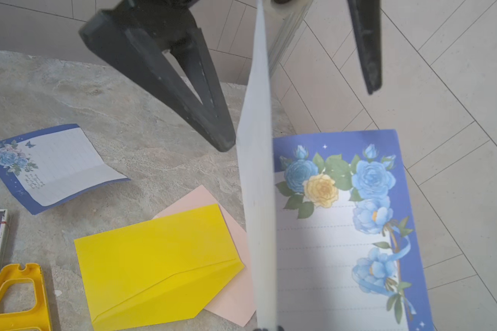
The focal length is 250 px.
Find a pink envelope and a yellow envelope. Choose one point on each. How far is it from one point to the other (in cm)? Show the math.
Pink envelope: at (232, 304), depth ≈ 41.8 cm
Yellow envelope: at (156, 267), depth ≈ 39.3 cm
Difference across the image ≈ 13.1 cm
Depth difference = 41.8 - 39.3 = 2.5 cm
Straight-line distance = sqrt(difference across the image^2 + depth difference^2) = sqrt(13.1^2 + 2.5^2) = 13.3 cm
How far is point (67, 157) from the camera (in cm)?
41.3
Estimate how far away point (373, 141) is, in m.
0.170
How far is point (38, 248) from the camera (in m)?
0.339
